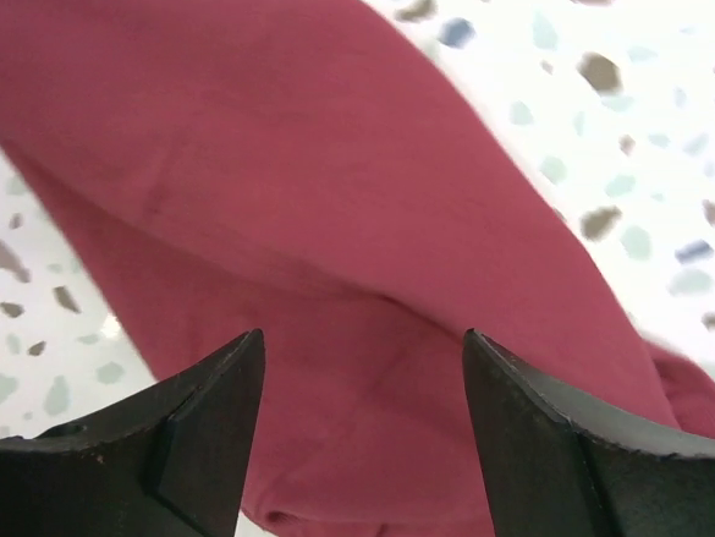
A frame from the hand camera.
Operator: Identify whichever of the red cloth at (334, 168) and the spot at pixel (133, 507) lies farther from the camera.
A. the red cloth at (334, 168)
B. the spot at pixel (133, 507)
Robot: A
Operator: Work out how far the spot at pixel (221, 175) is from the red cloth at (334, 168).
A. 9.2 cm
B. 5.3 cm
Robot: B
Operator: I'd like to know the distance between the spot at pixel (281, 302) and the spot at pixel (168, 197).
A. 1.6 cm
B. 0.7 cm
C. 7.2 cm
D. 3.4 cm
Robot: C
